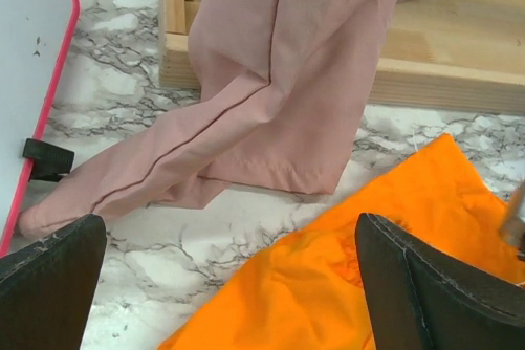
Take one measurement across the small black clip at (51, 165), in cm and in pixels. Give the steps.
True size ≈ 3.0 cm
Edge pixels: (22, 155), (69, 171)
Apparent size = sqrt((69 - 22)^2 + (171 - 155)^2) = 50 px
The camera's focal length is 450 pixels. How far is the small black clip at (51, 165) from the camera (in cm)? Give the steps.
Distance = focal length * true size / apparent size = 450 * 3.0 / 50 = 27.0 cm
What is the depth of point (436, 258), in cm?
10.3
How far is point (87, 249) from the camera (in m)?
0.131
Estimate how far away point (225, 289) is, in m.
0.315
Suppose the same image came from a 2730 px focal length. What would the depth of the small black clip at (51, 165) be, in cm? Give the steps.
Distance = focal length * true size / apparent size = 2730 * 3.0 / 50 = 163.8 cm
